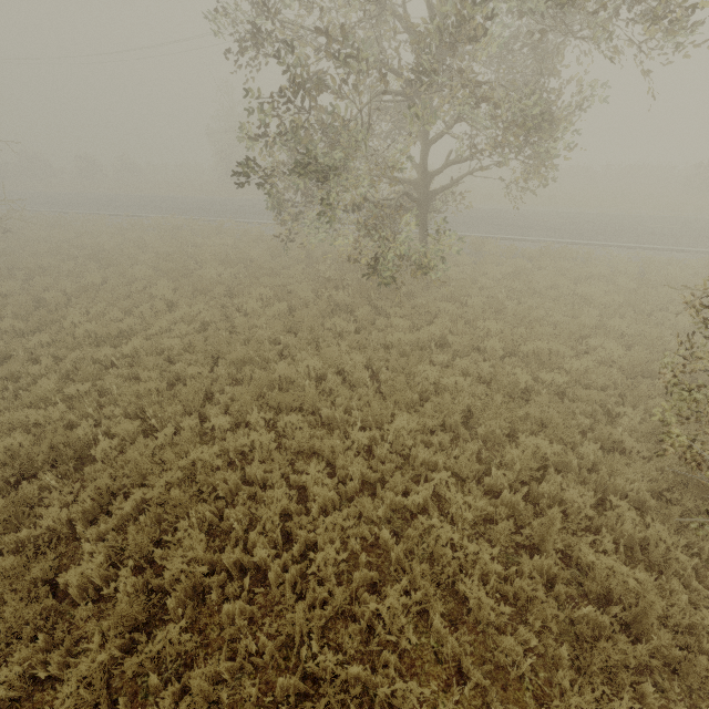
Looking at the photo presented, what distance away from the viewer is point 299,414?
6.52 meters

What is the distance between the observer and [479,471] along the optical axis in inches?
231

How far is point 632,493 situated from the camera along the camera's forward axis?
5.32 meters

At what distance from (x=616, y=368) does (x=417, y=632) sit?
23.3 ft

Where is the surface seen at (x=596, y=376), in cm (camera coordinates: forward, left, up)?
(760, -519, -46)

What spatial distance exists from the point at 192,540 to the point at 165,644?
107 centimetres

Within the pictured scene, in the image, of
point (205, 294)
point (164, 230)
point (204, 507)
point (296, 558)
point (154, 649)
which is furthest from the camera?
point (164, 230)

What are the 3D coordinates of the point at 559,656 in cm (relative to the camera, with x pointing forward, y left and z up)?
(380, -220, -324)

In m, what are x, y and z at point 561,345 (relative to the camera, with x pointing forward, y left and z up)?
(8.17, -4.76, 0.22)

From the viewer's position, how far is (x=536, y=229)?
1775 cm

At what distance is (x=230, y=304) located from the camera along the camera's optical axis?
1145 cm

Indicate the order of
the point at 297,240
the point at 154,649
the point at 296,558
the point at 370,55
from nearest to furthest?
the point at 154,649 < the point at 296,558 < the point at 370,55 < the point at 297,240

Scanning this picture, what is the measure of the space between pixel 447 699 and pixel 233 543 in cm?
300

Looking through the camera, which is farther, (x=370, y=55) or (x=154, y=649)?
(x=370, y=55)

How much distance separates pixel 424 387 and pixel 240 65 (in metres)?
8.84

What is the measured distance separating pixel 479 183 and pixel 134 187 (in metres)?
32.1

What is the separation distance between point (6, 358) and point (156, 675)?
9262mm

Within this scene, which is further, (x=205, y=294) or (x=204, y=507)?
(x=205, y=294)

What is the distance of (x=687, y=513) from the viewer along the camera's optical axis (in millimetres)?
5211

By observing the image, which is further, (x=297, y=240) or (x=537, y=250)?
(x=297, y=240)

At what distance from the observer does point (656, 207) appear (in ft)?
73.6

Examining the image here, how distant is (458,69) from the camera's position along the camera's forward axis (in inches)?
287
